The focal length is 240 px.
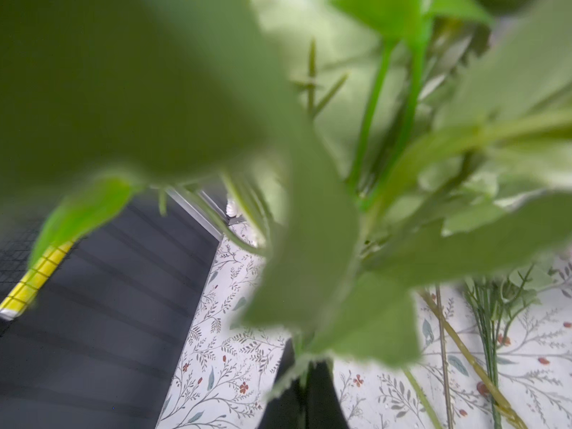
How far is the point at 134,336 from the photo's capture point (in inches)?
17.68

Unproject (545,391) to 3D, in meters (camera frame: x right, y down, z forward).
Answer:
(0.240, 0.154, 0.206)

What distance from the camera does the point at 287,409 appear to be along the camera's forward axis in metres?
0.06

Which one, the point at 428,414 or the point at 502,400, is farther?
the point at 428,414

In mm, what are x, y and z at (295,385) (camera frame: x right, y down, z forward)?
(3, 47, 71)

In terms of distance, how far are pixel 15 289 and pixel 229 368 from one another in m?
0.28

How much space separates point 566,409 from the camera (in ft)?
0.64

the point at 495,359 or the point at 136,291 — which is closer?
the point at 495,359

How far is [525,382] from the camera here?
0.710 ft

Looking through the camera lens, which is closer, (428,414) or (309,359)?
(309,359)

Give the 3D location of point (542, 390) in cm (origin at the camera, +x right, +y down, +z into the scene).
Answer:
(23.9, 15.3, 20.8)

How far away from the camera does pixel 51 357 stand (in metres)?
0.35

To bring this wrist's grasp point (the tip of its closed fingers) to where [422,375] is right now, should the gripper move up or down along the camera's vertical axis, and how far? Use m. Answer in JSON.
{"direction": "down", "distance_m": 0.119}

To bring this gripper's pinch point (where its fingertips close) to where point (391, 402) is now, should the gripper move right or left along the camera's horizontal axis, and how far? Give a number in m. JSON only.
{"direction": "right", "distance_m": 0.112}

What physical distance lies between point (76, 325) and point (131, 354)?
101 mm

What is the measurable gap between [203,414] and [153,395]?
0.14 m

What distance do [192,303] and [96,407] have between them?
219 millimetres

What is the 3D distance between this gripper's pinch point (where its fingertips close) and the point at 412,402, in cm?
24.7

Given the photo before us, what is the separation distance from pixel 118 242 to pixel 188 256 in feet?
0.51

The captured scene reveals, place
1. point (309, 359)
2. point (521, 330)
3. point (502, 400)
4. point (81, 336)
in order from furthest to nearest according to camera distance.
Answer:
point (81, 336) → point (521, 330) → point (502, 400) → point (309, 359)

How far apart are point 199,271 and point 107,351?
22.9cm

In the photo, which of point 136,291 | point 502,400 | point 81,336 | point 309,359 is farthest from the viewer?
point 136,291

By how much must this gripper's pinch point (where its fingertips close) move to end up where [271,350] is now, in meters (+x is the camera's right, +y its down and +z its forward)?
(-0.027, 0.145, 0.276)

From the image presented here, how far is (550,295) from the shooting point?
242mm

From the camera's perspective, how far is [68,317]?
0.38 meters

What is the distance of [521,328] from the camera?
0.24m

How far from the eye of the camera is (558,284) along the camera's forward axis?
0.24 meters
